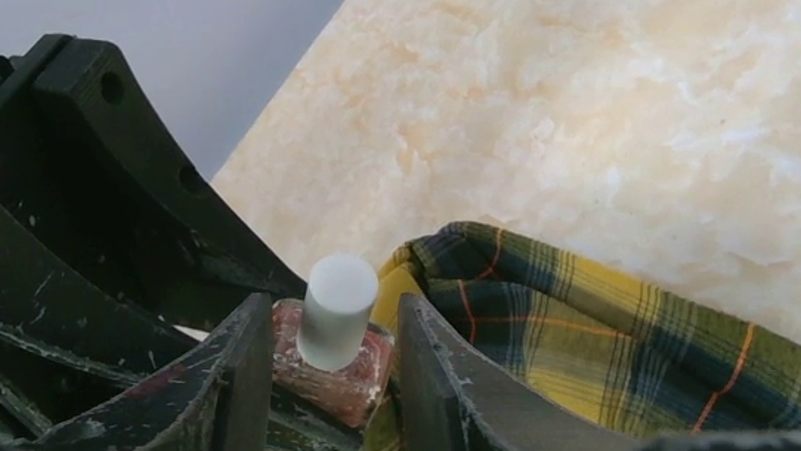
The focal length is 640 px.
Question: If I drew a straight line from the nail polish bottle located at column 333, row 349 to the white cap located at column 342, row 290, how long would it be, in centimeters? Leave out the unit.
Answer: 2.2

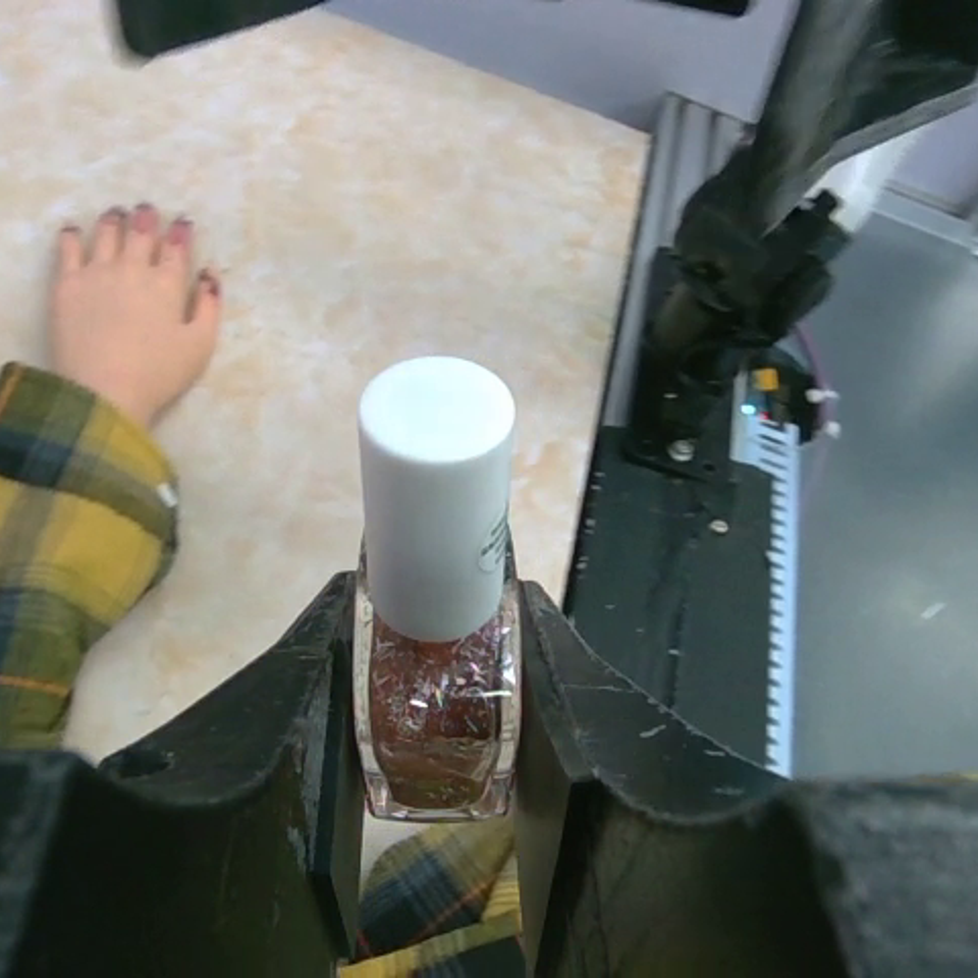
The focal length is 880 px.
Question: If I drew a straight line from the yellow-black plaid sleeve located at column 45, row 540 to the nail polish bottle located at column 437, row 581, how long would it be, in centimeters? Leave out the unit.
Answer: 31.4

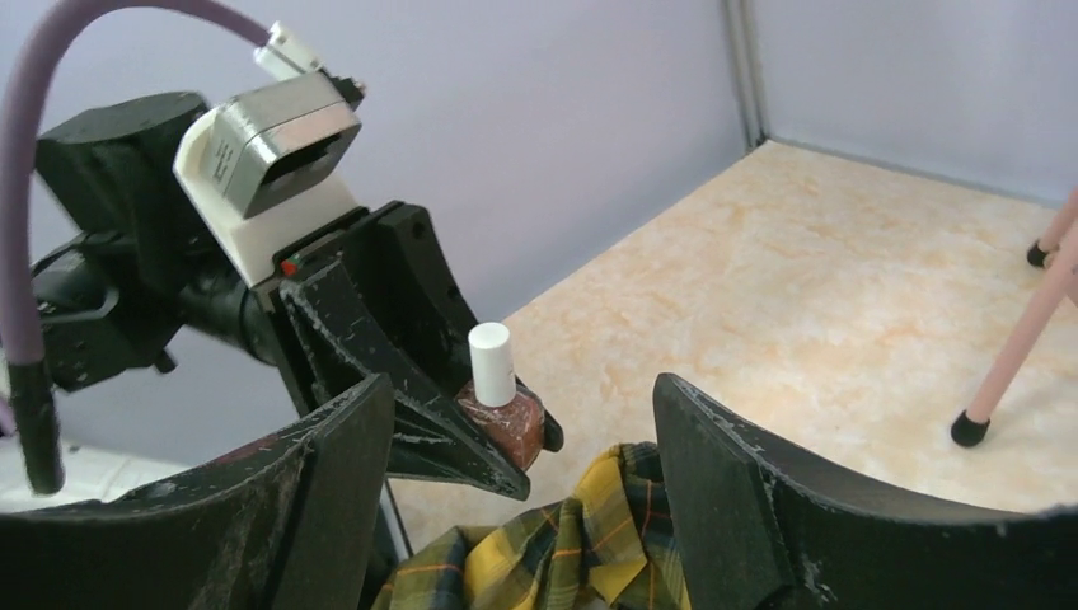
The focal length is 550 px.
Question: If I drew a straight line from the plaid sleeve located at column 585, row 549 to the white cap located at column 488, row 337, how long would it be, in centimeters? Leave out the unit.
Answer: 25.5

